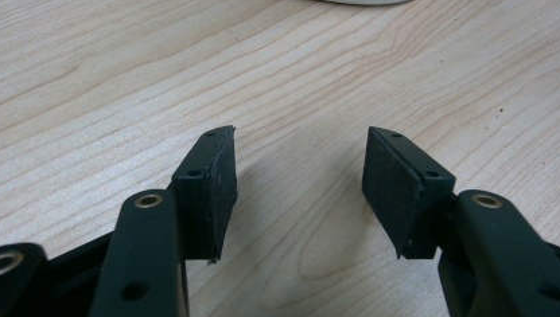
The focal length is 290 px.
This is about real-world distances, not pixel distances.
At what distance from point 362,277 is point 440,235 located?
0.03 m

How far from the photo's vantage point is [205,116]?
0.12 m

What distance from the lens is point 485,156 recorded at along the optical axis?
0.381ft

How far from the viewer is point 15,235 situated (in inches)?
3.94

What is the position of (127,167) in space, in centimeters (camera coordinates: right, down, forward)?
(-5.9, 0.3, 11.2)

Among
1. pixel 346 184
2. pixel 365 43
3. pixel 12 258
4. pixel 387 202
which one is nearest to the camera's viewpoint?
pixel 12 258

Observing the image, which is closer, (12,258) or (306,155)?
(12,258)

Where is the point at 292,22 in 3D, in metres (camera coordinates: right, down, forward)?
(0.007, -0.070, 0.149)

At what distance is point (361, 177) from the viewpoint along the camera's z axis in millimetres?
111

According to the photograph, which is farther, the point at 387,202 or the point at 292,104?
the point at 292,104

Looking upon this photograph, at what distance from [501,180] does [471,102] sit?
37 millimetres

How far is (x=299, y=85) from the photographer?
131 mm

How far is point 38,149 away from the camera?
114 millimetres

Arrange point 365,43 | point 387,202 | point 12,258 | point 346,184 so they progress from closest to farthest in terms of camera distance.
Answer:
point 12,258 → point 387,202 → point 346,184 → point 365,43

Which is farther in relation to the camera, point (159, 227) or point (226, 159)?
point (226, 159)

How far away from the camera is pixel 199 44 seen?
141 millimetres

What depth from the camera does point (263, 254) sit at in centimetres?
9.8

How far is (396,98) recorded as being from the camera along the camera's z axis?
0.13 m

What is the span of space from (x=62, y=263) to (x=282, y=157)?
0.245 feet

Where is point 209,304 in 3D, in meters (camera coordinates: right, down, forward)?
(-0.022, 0.046, 0.092)

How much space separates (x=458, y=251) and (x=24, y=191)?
0.14m

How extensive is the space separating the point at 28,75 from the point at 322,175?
0.14 metres

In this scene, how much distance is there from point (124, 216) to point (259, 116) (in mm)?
72
